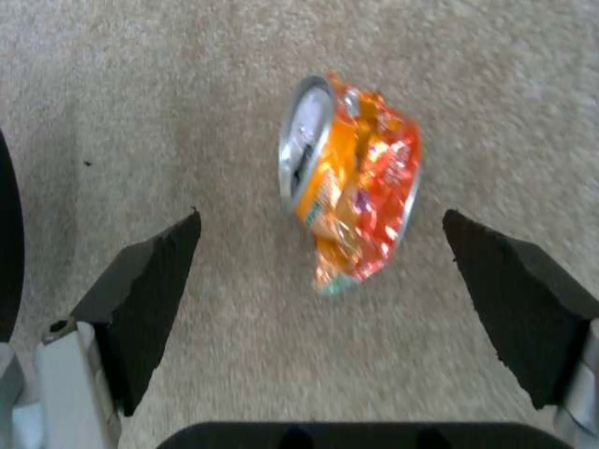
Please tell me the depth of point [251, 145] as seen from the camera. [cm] Approximately 18.2 cm
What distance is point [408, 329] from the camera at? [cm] Approximately 15.8 cm
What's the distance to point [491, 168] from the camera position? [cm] Approximately 15.1 cm
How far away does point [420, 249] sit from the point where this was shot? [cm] Approximately 15.8 cm
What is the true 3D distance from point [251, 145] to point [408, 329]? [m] Approximately 0.119 m
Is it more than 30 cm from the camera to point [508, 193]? No
